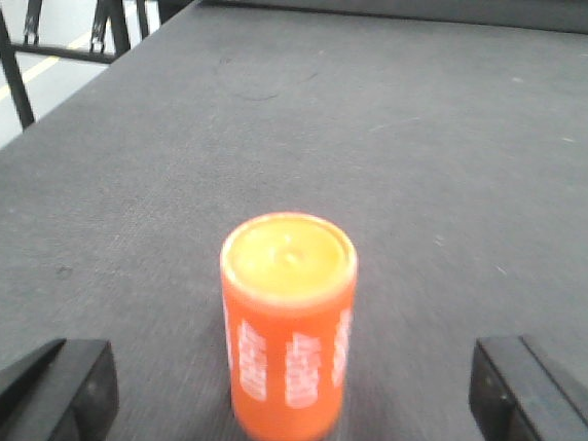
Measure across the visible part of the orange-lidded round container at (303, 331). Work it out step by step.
True size ≈ 4.1 cm
Opposite edges: (226, 331), (348, 331)
Apparent size = 348 − 226 = 122 px
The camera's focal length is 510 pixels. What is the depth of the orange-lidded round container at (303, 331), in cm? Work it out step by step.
Depth = focal length × true size / apparent size = 510 × 4.1 / 122 = 17.1 cm
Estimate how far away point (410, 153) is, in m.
0.38
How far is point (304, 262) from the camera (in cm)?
15.8
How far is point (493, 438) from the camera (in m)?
0.10
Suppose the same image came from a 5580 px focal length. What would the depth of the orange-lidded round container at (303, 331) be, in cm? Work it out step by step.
Depth = focal length × true size / apparent size = 5580 × 4.1 / 122 = 187.5 cm
